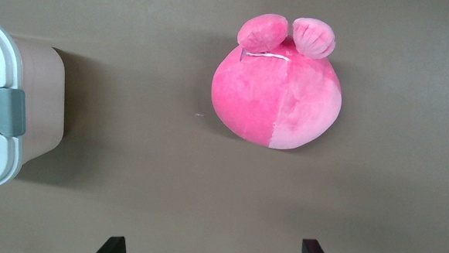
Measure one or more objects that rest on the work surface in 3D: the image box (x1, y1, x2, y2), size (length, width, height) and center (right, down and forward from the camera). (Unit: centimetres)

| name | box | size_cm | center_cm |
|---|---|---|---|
| pink plush toy | [212, 14, 342, 149] | [16.7, 16.7, 16.5] | [6.9, -5.3, 42.8] |

